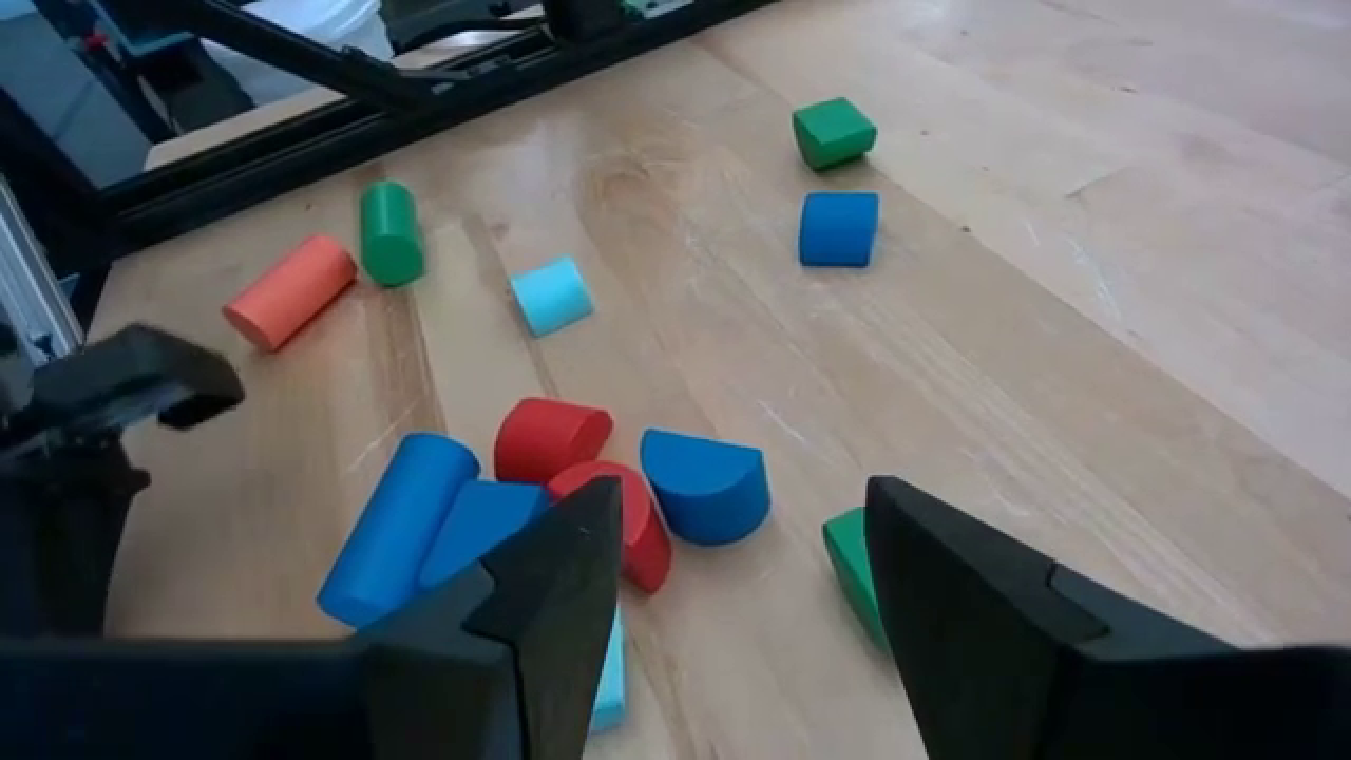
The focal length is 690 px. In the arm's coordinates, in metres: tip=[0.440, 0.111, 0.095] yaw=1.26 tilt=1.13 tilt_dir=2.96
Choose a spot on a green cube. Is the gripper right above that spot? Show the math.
Green cube: at (832, 129)
Where the gripper would land: (823, 707)
Offset right in the picture: about 0.045 m
Offset up in the picture: about 0.257 m
Picture right, in the arm's axes = (cos(yaw), sin(yaw)) = (cos(1.26), sin(1.26)) = (0.306, 0.952)
Picture up, in the arm's axes = (-sin(yaw), cos(yaw)) = (-0.952, 0.306)
Move = offset right * picture right + offset up * picture up = 0.045 * (0.306, 0.952) + 0.257 * (-0.952, 0.306) = (-0.231, 0.121) m
Goal = tip + move = (0.440, 0.111) + (-0.231, 0.121) = (0.209, 0.232) m
Distance to move = sqrt((-0.231)^2 + 0.121^2) = 0.261 m
Lined up (within 0.02 m)? 0.261 >= 0.02, so no
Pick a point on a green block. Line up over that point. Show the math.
Green block: at (849, 568)
Where the gripper would land: (823, 707)
Offset right in the picture: about 0.014 m
Offset up in the picture: about 0.029 m
Picture right, in the arm's axes = (cos(yaw), sin(yaw)) = (cos(1.26), sin(1.26)) = (0.306, 0.952)
Picture up, in the arm's axes = (-sin(yaw), cos(yaw)) = (-0.952, 0.306)
Move = offset right * picture right + offset up * picture up = 0.014 * (0.306, 0.952) + 0.029 * (-0.952, 0.306) = (-0.023, 0.022) m
Goal = tip + move = (0.440, 0.111) + (-0.023, 0.022) = (0.417, 0.133) m
Distance to move = sqrt((-0.023)^2 + 0.022^2) = 0.032 m
Already lined up (within 0.02 m)? 0.032 >= 0.02, so no
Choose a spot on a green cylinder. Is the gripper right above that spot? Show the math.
Green cylinder: at (389, 233)
Where the gripper would land: (823, 707)
Offset right in the picture: about -0.177 m
Offset up in the picture: about 0.227 m
Picture right, in the arm's axes = (cos(yaw), sin(yaw)) = (cos(1.26), sin(1.26)) = (0.306, 0.952)
Picture up, in the arm's axes = (-sin(yaw), cos(yaw)) = (-0.952, 0.306)
Move = offset right * picture right + offset up * picture up = -0.177 * (0.306, 0.952) + 0.227 * (-0.952, 0.306) = (-0.270, -0.099) m
Goal = tip + move = (0.440, 0.111) + (-0.270, -0.099) = (0.170, 0.012) m
Distance to move = sqrt((-0.270)^2 + (-0.099)^2) = 0.288 m
Lined up (within 0.02 m)? 0.288 >= 0.02, so no
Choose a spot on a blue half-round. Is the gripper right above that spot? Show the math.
Blue half-round: at (708, 484)
Where the gripper would land: (823, 707)
Offset right in the picture: about -0.022 m
Offset up in the picture: about 0.054 m
Picture right, in the arm's axes = (cos(yaw), sin(yaw)) = (cos(1.26), sin(1.26)) = (0.306, 0.952)
Picture up, in the arm's axes = (-sin(yaw), cos(yaw)) = (-0.952, 0.306)
Move = offset right * picture right + offset up * picture up = -0.022 * (0.306, 0.952) + 0.054 * (-0.952, 0.306) = (-0.058, -0.004) m
Goal = tip + move = (0.440, 0.111) + (-0.058, -0.004) = (0.382, 0.107) m
Distance to move = sqrt((-0.058)^2 + (-0.004)^2) = 0.058 m
Lined up (within 0.02 m)? 0.058 >= 0.02, so no
